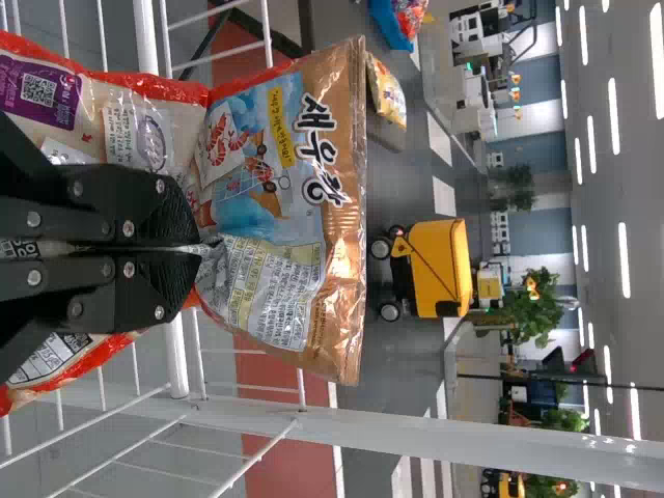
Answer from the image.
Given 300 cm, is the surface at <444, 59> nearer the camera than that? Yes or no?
No.
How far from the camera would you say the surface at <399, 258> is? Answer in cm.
The surface at <399, 258> sits about 317.9 cm away.
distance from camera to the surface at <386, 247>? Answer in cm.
It's roughly 317.4 cm from the lens.
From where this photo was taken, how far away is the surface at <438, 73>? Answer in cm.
571.2 cm, roughly.
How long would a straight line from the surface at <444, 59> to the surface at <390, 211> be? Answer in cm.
Close to 307.0 cm.
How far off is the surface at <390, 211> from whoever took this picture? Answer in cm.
Depth: 397.6 cm.
